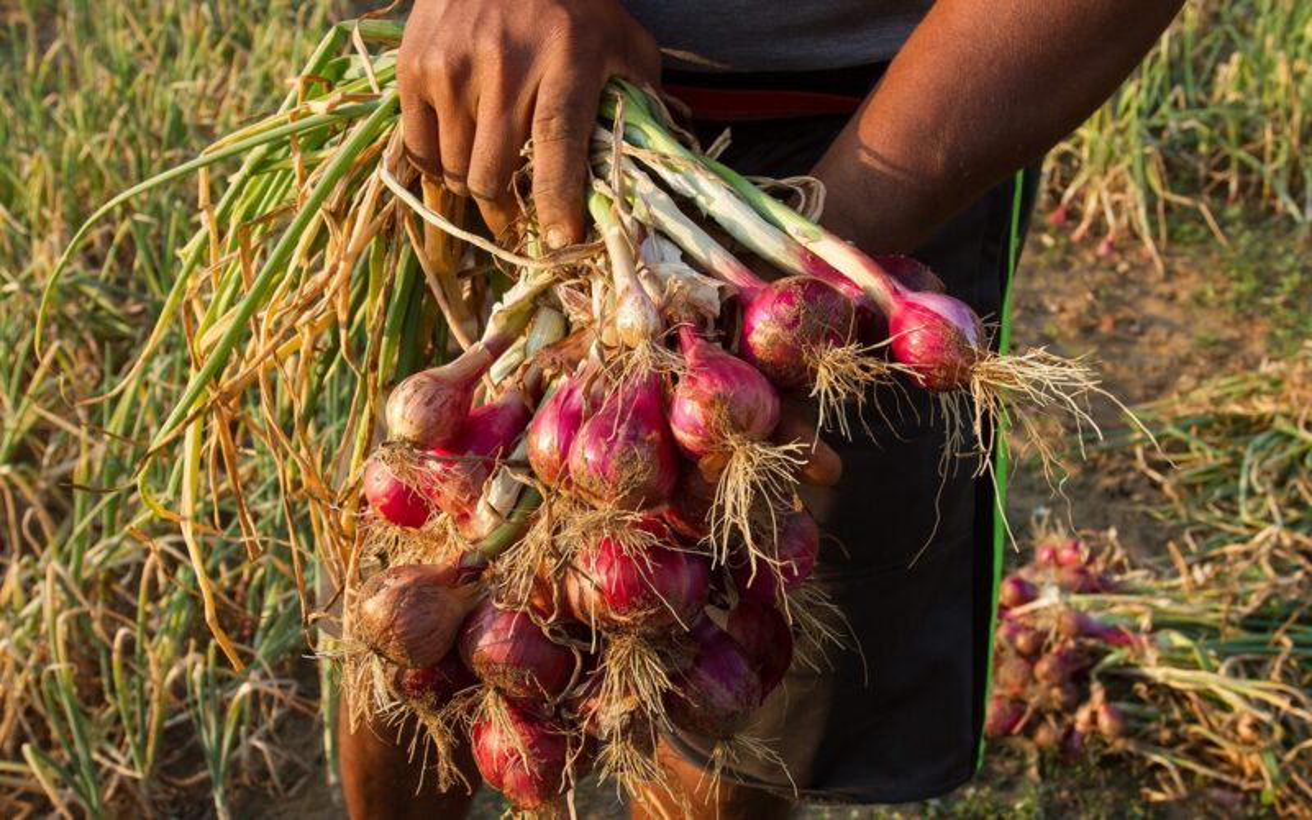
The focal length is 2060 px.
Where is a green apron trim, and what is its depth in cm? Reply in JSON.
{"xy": [1001, 455], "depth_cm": 107.6}
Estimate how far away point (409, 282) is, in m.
1.09
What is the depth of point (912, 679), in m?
1.18
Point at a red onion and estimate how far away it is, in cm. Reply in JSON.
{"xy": [637, 583], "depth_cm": 89.6}
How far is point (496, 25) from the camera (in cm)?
97.1
